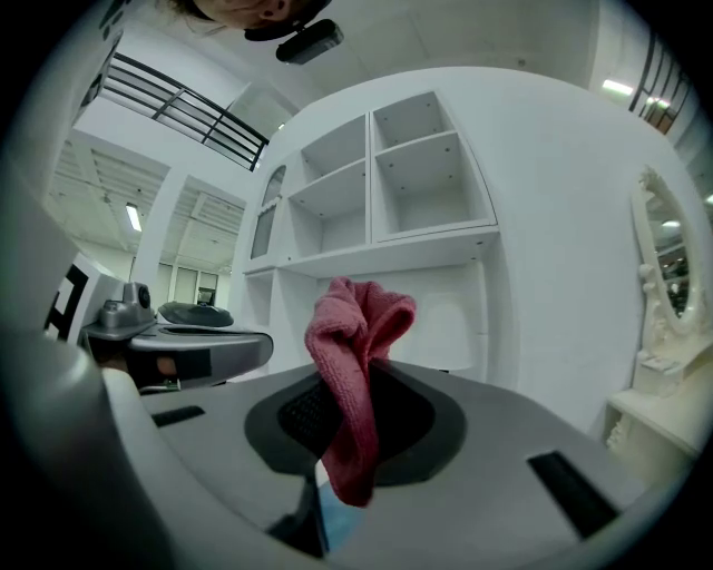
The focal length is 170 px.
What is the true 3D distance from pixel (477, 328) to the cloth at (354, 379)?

46.2 cm

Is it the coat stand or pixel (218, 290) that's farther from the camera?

not in the image

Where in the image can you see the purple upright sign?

not in frame

